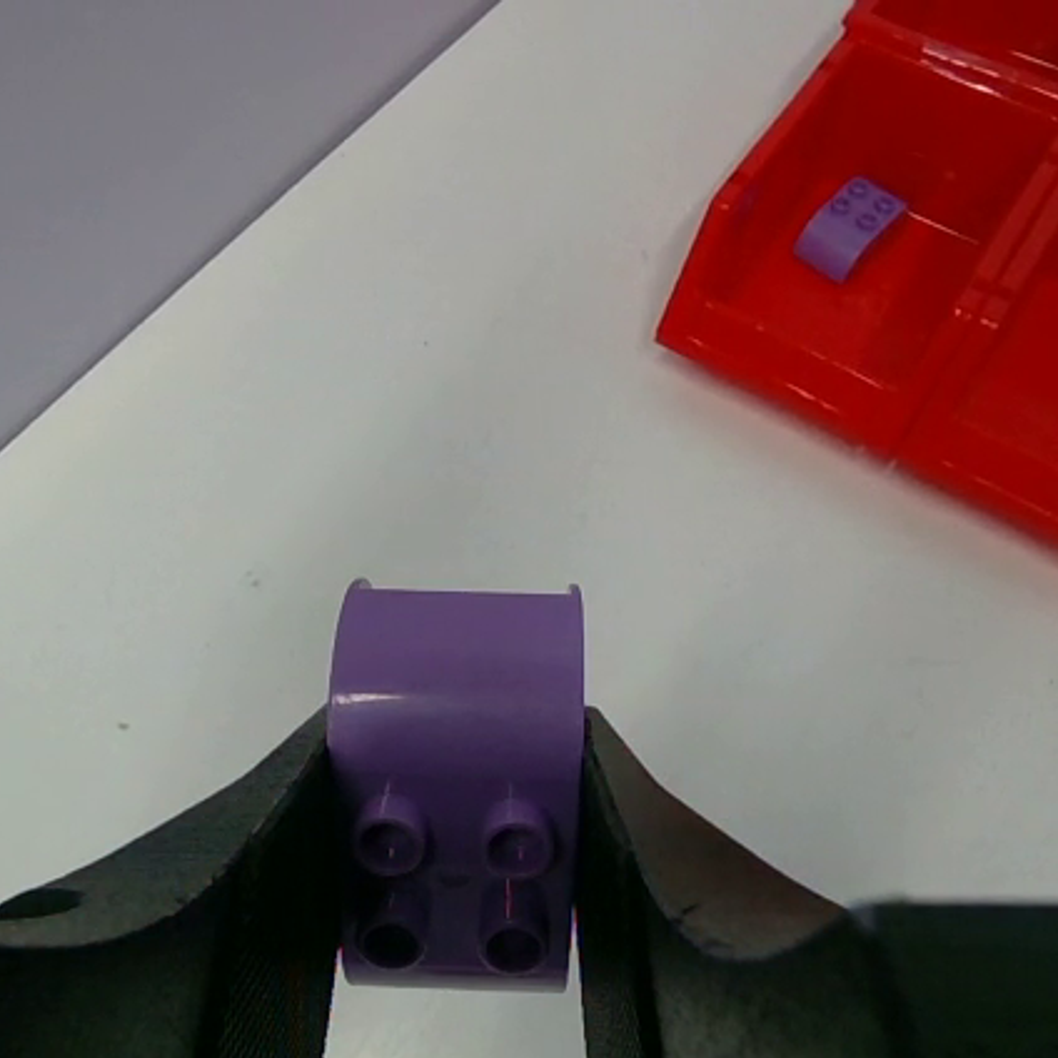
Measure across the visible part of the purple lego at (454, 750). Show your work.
Actual size ≈ 5.5 cm
Edge pixels: (449, 986), (458, 592)
Size in pixels = sqrt((458 - 449)^2 + (986 - 592)^2) = 394 px
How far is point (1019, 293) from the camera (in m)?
0.397
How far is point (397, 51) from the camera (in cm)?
54.9
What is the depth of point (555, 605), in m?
0.133
